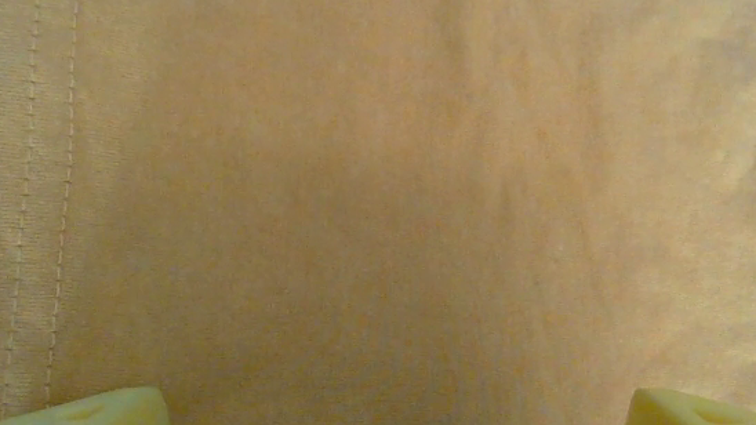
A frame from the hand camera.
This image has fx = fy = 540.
Distance of the cloth near (x=398, y=174) from the gripper fingertips? (Unit: centimeters)
5 cm
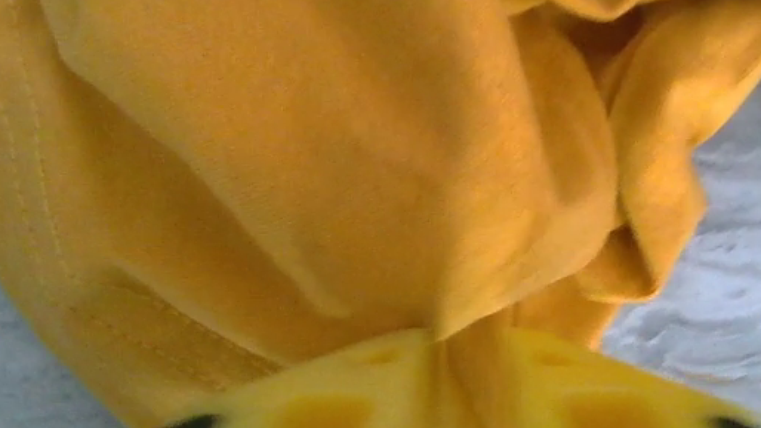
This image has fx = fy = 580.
Distance of the orange cloth near (x=348, y=62) from the gripper fingertips? (Unit: centimeters)
5 cm
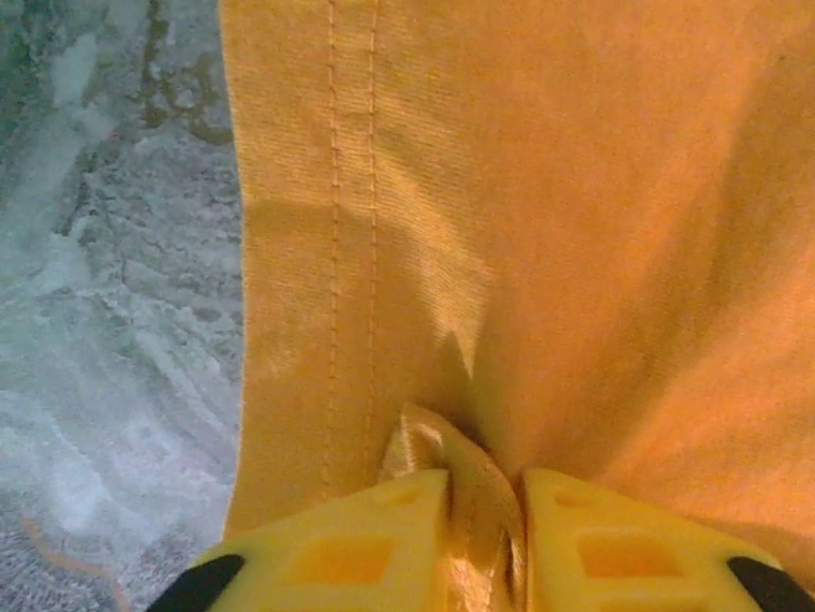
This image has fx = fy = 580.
Distance of the cloth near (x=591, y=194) from the gripper fingertips? (Unit: centimeters)
5 cm
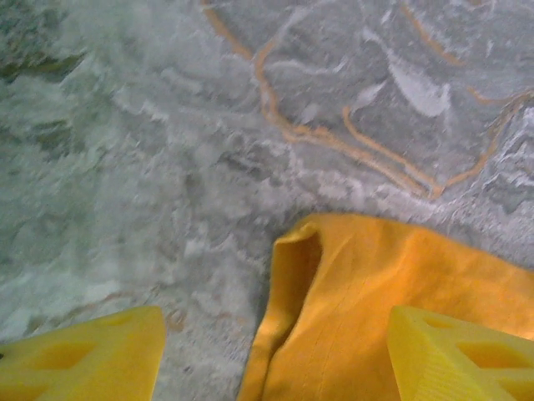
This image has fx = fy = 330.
Distance of the cloth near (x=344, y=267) from the gripper fingertips? (Unit: centimeters)
3 cm
